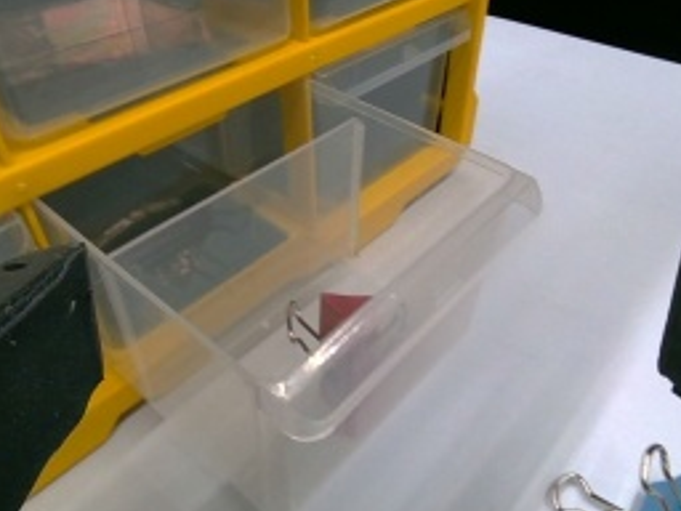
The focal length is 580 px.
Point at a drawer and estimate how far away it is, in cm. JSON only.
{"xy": [267, 403], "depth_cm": 12.9}
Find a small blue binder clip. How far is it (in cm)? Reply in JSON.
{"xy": [674, 507], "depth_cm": 18.6}
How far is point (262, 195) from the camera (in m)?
0.20
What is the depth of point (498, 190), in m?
0.18
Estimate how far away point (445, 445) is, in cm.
22.7
